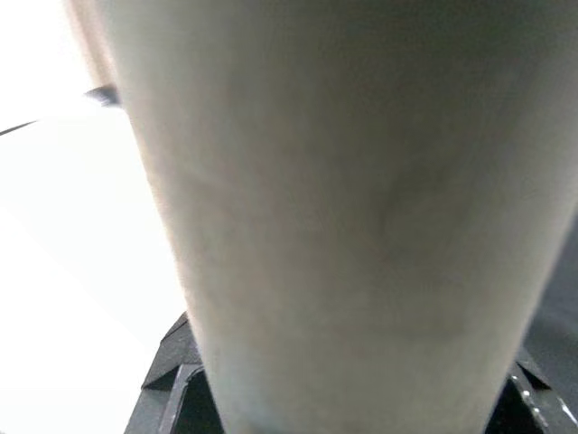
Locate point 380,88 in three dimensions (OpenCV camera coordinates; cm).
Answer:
(1.1, -1.5, 4.3)

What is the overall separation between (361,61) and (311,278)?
0.029 meters

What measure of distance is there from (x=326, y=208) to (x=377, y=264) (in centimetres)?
1.1

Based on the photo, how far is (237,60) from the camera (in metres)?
0.044

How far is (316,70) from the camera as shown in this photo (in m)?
0.043

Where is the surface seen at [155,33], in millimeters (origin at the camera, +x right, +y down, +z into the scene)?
(-17, -22, 45)

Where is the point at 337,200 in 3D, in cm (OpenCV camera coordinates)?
(0.6, -0.2, 4.7)

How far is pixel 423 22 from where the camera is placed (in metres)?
0.041

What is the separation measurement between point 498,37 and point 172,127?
0.134 feet

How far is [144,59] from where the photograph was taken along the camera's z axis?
4.6 centimetres

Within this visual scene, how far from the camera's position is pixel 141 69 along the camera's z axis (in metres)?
0.047

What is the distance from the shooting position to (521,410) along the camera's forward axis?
2.43 inches

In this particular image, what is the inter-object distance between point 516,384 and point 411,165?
0.048 metres

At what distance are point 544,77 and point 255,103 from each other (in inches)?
1.36

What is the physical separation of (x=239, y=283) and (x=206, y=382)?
24 mm

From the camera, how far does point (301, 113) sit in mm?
44

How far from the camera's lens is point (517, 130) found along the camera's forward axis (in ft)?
0.146

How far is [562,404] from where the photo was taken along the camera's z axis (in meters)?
0.061
